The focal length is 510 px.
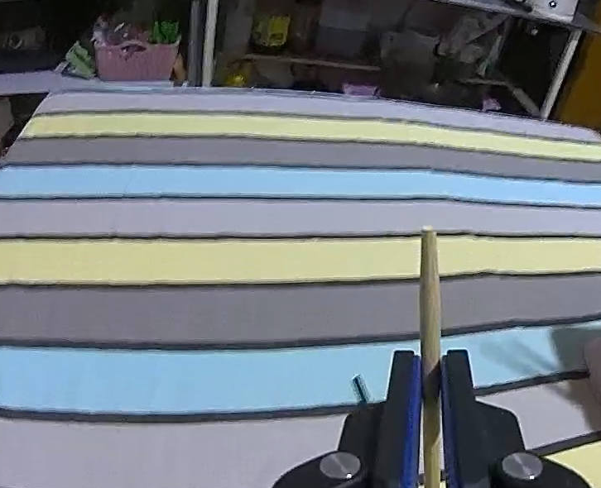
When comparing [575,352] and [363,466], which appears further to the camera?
[575,352]

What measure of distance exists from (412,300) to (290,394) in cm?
12.4

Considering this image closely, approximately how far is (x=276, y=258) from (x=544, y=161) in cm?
37.9

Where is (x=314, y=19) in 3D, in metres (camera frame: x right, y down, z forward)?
(0.015, -0.698, 1.488)

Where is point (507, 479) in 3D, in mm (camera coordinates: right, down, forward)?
(33, 41, 75)

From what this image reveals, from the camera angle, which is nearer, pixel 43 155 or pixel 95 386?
pixel 95 386

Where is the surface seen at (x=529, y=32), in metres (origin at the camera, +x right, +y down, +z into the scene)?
(0.771, -0.755, 1.543)

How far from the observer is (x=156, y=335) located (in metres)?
0.328

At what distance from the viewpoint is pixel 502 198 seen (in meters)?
0.493

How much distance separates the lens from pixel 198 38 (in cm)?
117.3

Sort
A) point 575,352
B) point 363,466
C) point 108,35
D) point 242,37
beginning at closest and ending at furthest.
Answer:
point 363,466
point 575,352
point 108,35
point 242,37

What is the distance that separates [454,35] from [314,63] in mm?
459

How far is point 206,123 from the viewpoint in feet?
1.765

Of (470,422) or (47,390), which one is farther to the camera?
(47,390)

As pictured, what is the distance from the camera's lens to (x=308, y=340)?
33.7cm

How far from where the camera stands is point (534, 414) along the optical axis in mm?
297

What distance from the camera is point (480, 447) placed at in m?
0.086

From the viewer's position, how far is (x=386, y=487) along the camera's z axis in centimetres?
8.0

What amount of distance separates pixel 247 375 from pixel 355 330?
0.083 meters

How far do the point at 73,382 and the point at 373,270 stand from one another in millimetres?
237

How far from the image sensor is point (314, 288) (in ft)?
1.222

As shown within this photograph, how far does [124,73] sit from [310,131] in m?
0.841

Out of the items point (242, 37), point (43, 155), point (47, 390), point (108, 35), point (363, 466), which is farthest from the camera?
point (242, 37)
